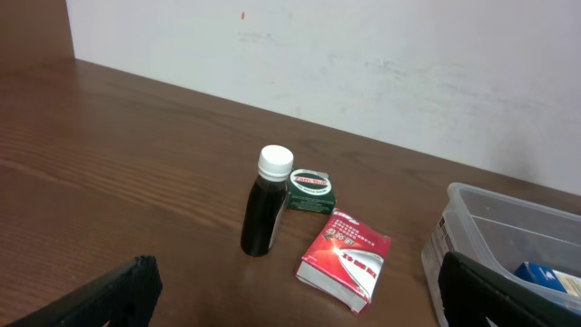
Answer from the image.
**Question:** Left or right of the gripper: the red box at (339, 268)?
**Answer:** Right.

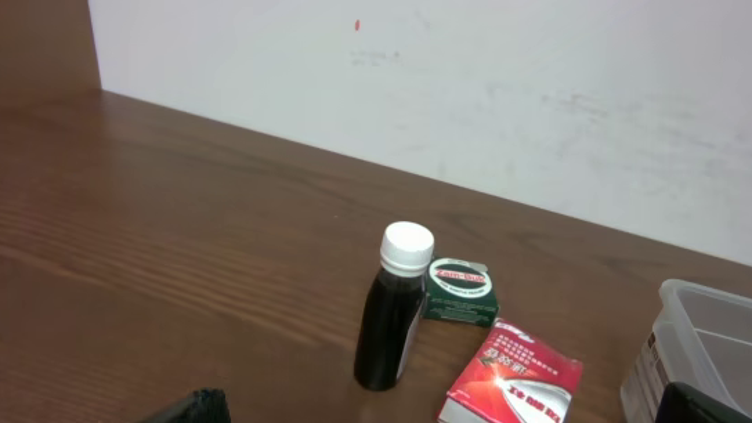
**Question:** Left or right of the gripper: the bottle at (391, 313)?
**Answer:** Left.

